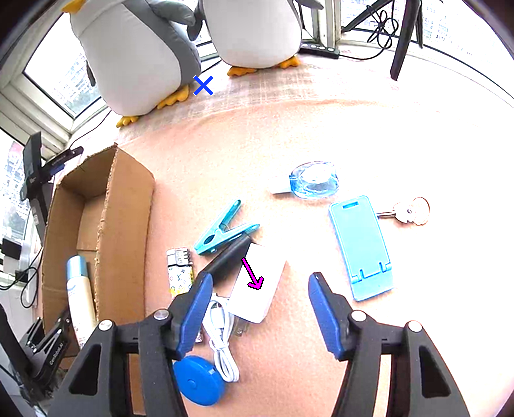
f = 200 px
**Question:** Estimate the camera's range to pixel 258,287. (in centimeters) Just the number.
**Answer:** 11.5

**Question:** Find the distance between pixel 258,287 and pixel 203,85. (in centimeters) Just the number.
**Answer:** 27.3

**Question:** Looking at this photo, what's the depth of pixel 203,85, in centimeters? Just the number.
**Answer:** 24.6

